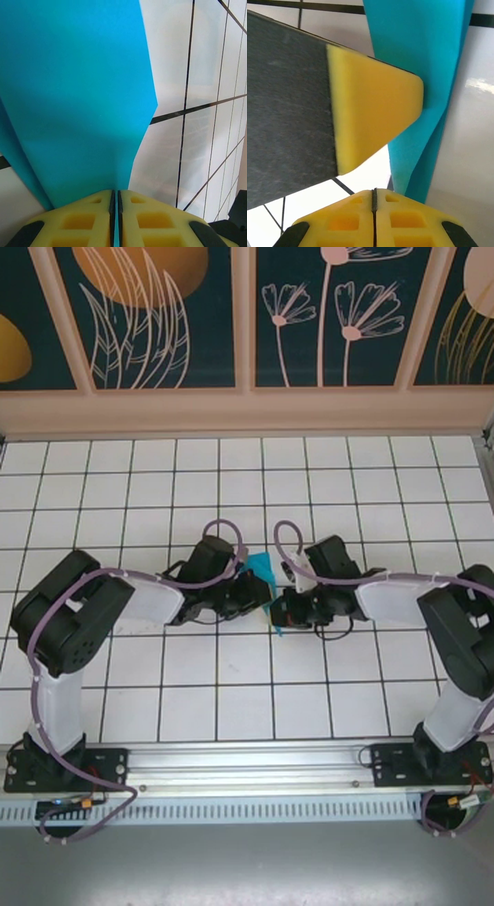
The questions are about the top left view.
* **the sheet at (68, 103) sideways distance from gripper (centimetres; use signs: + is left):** +1.7
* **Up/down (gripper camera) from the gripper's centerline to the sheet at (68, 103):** up
